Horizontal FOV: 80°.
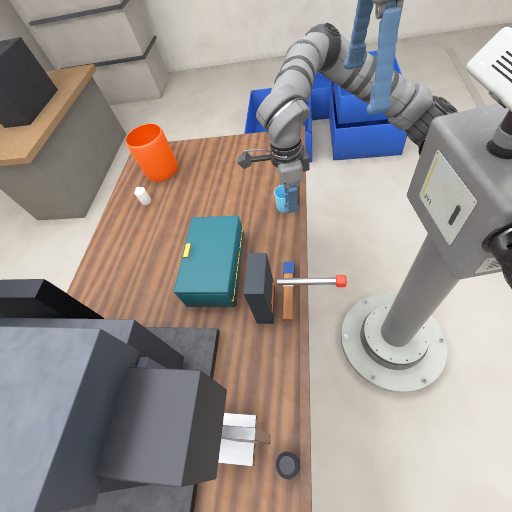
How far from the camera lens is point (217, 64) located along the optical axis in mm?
3875

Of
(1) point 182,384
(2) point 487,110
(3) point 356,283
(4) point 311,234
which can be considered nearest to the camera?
(1) point 182,384

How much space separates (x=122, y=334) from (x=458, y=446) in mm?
1589

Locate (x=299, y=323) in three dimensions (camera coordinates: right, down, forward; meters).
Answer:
(0.150, 0.232, 1.042)

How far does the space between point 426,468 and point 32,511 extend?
1.628 metres

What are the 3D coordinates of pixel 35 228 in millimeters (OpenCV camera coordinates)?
(-1992, -248, 2737)

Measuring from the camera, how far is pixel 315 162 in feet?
8.529

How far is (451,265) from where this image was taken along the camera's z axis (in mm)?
768

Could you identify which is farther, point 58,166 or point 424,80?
point 424,80

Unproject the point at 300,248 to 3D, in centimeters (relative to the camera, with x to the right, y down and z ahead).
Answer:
(17.5, -2.9, 119.1)

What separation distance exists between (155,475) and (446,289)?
39.59 inches

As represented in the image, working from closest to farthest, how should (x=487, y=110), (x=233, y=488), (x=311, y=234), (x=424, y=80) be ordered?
1. (x=487, y=110)
2. (x=233, y=488)
3. (x=311, y=234)
4. (x=424, y=80)

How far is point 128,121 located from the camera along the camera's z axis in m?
3.490

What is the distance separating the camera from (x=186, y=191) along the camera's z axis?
150.6cm

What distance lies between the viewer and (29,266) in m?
2.490

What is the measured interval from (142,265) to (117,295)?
0.157 meters

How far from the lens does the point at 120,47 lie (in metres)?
3.212

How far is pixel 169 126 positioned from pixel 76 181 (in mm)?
1188

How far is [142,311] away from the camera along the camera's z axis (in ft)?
3.845

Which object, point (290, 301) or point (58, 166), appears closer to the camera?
point (290, 301)

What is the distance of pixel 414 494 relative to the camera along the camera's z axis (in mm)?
1338

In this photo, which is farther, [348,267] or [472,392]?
[348,267]

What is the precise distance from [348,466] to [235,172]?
151.5 cm
